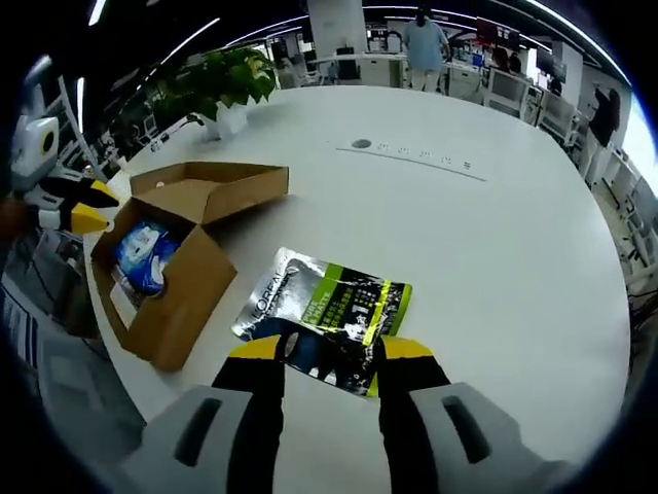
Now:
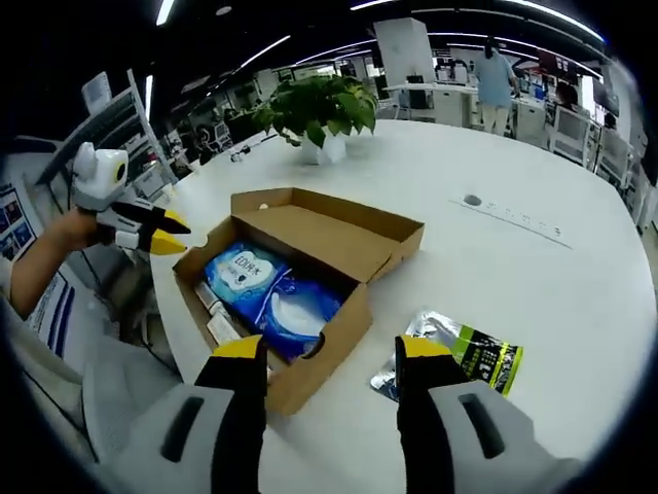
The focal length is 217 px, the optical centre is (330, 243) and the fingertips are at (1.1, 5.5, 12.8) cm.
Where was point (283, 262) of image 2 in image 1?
[165, 229]
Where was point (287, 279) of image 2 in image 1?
[165, 241]
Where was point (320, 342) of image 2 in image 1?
[164, 283]
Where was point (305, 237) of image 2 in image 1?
[179, 200]
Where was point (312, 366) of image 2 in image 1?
[166, 309]
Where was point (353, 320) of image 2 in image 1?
[202, 264]
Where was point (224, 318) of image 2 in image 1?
[119, 284]
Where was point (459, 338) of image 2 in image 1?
[324, 277]
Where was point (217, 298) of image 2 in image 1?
[123, 274]
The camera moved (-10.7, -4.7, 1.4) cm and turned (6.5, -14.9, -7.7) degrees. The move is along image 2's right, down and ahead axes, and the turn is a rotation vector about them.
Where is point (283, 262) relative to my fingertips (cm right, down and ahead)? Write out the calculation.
In image 1: (165, 229)
Lens distortion: too large to triangulate
Estimated depth ~ 30.4 cm
Right of the camera ~ -6.7 cm
Down from the camera ~ 2.8 cm
From the fingertips = (right, down, depth) - fingertips = (-6.7, 2.8, 30.4) - (1.1, 5.5, 12.8) = (-7.8, -2.7, 17.6) cm
Would closing now pinch that exact spot? no
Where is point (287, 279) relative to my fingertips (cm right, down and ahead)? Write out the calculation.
In image 1: (165, 241)
Lens distortion: too large to triangulate
Estimated depth ~ 27.8 cm
Right of the camera ~ -5.6 cm
Down from the camera ~ 4.8 cm
From the fingertips = (right, down, depth) - fingertips = (-5.6, 4.8, 27.8) - (1.1, 5.5, 12.8) = (-6.7, -0.7, 15.0) cm
Would closing now pinch that exact spot? no
